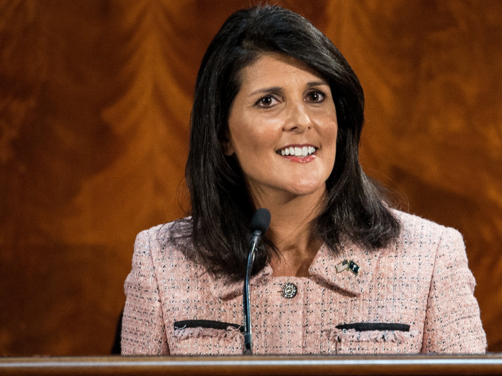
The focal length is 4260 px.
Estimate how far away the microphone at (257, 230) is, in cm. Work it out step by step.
Edges: (265, 208), (244, 353)
True size across the line of sight ≈ 17.6 cm
Size in pixels = √((265 - 244)² + (353 - 208)²) = 147 px
Depth = focal length × true size / size in pixels = 4260 × 17.6 / 147 = 510.0 cm
